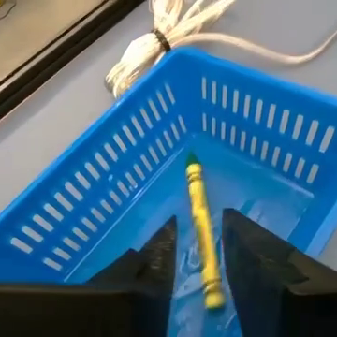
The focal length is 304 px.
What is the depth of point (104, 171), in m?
0.16
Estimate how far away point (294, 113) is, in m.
0.14
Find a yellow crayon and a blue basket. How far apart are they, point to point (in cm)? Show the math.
Yellow crayon: at (196, 211), depth ≈ 16.7 cm
Blue basket: at (265, 122), depth ≈ 15.5 cm
Offset in the image plane ≈ 5.8 cm
Depth offset = 16.7 − 15.5 = 1.2 cm
Straight-line distance = √(offset in the image plane² + depth offset²) = √(5.8² + 1.2²) = 5.9 cm
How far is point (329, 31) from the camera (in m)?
0.23
